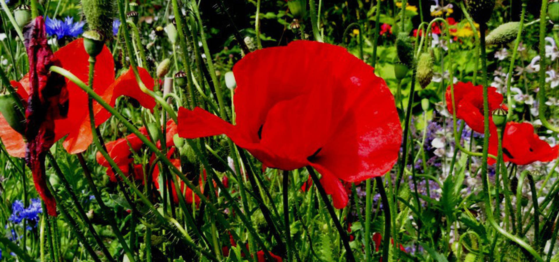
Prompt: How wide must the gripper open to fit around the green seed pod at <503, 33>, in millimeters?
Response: 10 mm, roughly.

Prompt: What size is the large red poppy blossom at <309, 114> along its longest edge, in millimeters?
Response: I'd put the large red poppy blossom at <309, 114> at 84 mm.

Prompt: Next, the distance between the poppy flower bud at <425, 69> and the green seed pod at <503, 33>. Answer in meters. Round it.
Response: Looks like 0.05 m.

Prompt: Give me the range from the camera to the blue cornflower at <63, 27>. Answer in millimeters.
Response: 691 mm, roughly.

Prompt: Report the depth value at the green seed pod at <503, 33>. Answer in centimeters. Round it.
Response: Around 41 cm.

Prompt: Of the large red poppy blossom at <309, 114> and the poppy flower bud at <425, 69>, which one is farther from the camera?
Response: I think the poppy flower bud.

